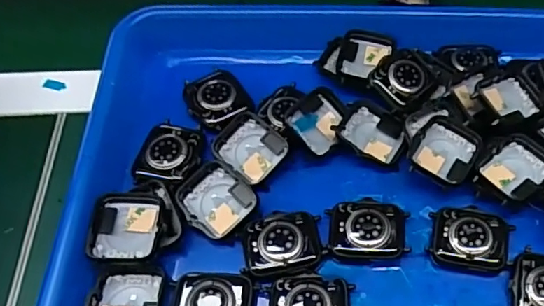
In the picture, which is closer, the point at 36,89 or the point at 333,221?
the point at 333,221

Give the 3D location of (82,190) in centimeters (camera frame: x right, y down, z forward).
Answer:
(-10.2, 2.1, 30.9)

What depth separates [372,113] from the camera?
0.34m

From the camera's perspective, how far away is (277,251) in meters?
0.29

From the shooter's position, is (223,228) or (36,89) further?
(36,89)

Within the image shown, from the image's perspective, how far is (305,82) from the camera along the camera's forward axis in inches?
14.29

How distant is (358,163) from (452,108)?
69 millimetres

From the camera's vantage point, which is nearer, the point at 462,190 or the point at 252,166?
the point at 462,190

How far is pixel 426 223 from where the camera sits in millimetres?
295

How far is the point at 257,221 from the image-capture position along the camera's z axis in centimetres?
30.2

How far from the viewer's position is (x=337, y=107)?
340 millimetres

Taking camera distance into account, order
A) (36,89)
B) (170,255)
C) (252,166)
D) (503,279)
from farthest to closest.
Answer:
(36,89), (252,166), (170,255), (503,279)

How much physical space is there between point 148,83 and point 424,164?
196 mm

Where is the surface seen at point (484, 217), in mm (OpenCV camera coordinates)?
(121, 36, 284)

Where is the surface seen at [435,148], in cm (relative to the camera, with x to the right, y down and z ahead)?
(10.0, -0.3, 31.1)

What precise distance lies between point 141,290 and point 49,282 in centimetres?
4.4

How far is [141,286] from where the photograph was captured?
0.29 metres

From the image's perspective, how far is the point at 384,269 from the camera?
0.28m

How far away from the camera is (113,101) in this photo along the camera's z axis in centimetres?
35.3

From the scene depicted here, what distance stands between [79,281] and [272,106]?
0.15m

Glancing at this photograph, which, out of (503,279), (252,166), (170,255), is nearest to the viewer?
(503,279)

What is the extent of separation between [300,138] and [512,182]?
0.13 m

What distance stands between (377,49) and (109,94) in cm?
17.7
